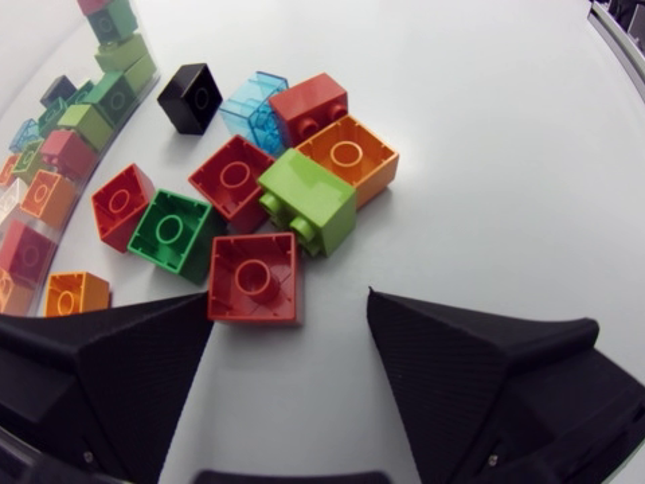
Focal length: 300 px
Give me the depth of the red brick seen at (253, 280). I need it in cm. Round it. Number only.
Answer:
11
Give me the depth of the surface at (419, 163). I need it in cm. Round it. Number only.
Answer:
14
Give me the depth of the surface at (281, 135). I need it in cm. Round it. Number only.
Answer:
14
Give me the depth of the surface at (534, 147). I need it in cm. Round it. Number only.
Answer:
14
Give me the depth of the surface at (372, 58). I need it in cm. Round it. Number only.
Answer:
18
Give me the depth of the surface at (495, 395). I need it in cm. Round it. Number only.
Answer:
4
